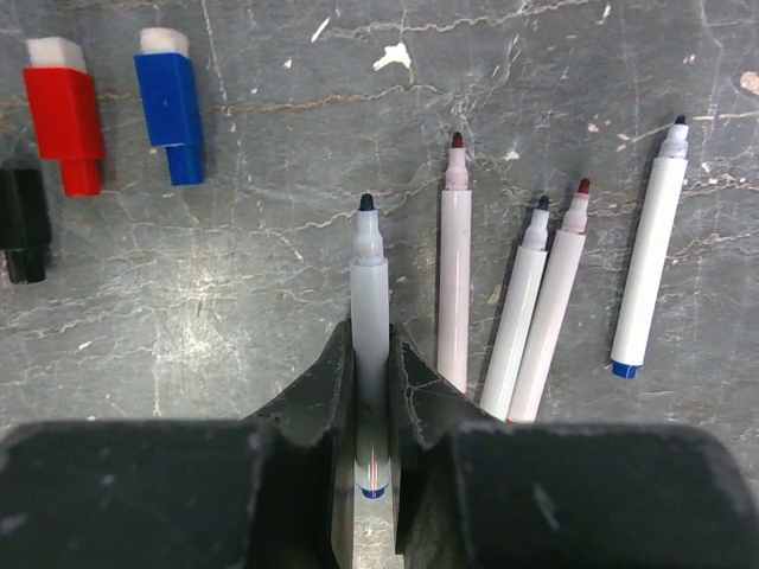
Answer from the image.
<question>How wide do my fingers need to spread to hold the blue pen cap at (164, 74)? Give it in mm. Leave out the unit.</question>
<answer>14</answer>
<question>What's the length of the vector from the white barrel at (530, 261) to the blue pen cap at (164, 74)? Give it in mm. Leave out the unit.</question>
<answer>117</answer>
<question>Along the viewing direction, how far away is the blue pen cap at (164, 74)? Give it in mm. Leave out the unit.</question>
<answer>122</answer>
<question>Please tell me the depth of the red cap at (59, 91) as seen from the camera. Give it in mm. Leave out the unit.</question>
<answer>121</answer>
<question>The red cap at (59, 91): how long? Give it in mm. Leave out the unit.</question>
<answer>33</answer>
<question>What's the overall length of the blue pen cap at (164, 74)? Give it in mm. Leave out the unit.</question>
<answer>34</answer>
